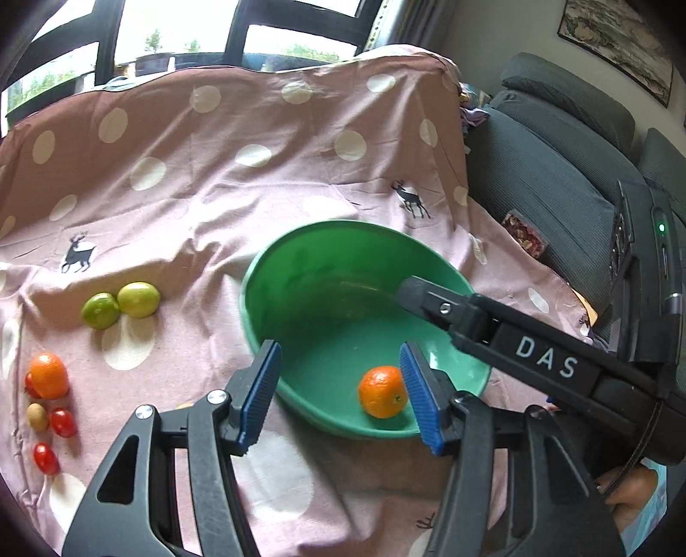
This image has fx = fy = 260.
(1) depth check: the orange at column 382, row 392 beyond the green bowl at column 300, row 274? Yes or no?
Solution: no
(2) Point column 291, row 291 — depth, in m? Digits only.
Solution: 0.261
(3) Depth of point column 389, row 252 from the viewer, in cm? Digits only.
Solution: 27.7
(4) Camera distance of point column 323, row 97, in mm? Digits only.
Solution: 476
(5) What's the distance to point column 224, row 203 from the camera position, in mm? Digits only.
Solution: 341
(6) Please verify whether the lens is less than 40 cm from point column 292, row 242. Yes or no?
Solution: yes
